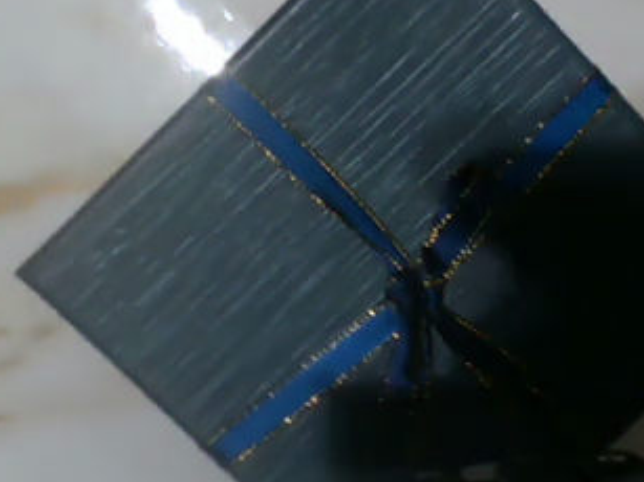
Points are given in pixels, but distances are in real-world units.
Find the distance between pixel (332, 200) and pixel (387, 355). No need to be exact.
~5 centimeters
How far does the camera sit from pixel (68, 392)? No need to be exact.
~34 centimeters
Work out how far pixel (53, 49) is from the camera's viewpoint. No need to be exact.
~32 centimeters
the depth at pixel (387, 355)? No need to be exact.
~26 centimeters
So how far away from us is pixel (118, 399) in this picture? No need to be exact.
~34 centimeters
camera to pixel (70, 82) distance pls
No need to be exact.
~33 centimeters
how far away is pixel (332, 200) from the camera in this shot
No need to be exact.
~26 centimeters
